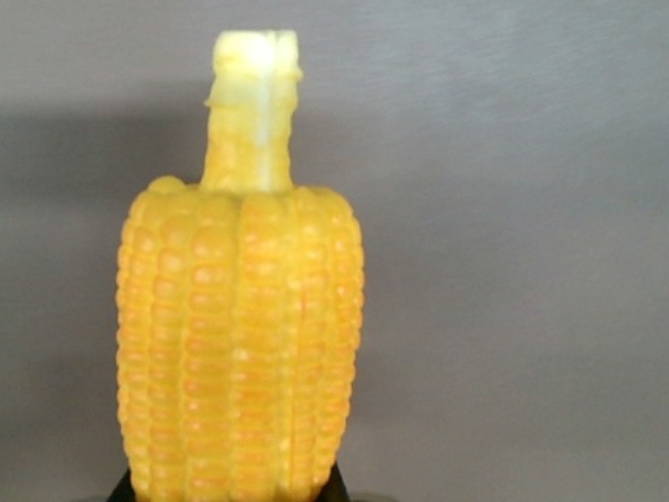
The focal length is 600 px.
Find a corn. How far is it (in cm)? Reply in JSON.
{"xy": [240, 281], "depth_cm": 10.4}
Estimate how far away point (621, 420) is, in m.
0.21
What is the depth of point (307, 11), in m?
0.18
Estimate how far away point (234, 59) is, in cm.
11.1
